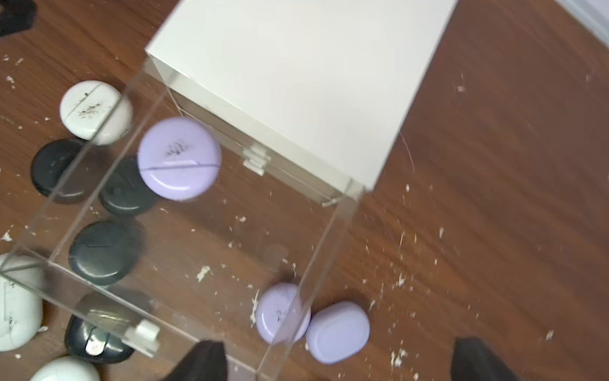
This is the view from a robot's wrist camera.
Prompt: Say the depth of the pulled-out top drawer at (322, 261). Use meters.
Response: 0.363 meters

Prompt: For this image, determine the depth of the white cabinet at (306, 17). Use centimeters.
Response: 24.3 centimeters

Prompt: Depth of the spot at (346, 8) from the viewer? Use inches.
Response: 9.8 inches

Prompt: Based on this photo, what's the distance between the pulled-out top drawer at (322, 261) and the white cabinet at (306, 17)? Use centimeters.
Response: 21.5 centimeters

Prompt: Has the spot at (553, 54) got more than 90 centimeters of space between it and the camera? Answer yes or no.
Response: no

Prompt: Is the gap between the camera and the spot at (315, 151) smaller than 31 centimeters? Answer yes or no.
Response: yes

